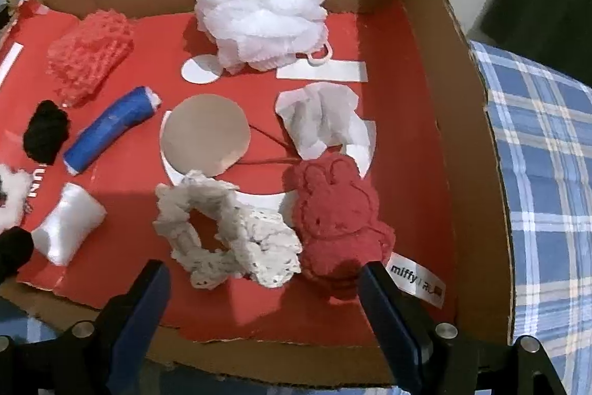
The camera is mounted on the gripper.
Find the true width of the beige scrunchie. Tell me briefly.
roughly 48 millimeters
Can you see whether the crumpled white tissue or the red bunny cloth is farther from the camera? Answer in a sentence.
The crumpled white tissue sits farther back.
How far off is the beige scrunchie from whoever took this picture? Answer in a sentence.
The camera is 144 millimeters from the beige scrunchie.
